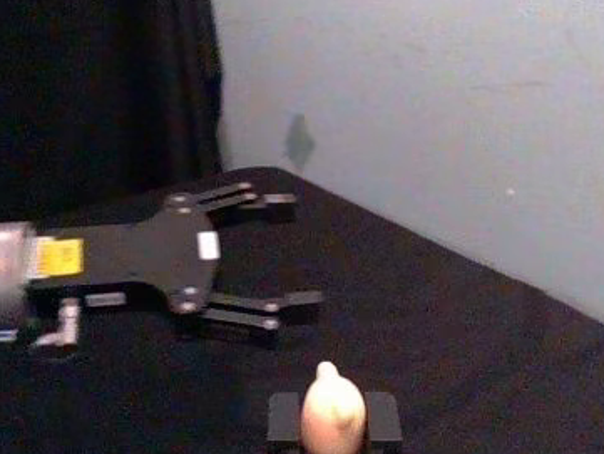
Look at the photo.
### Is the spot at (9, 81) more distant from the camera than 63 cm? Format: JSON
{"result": true}

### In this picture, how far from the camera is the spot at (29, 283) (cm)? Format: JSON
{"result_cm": 32.6}

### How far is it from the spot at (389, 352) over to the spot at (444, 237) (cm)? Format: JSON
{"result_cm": 19.0}

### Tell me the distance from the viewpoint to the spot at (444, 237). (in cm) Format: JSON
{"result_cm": 63.4}

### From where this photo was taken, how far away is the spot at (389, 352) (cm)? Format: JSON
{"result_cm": 47.8}

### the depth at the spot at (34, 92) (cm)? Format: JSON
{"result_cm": 91.1}

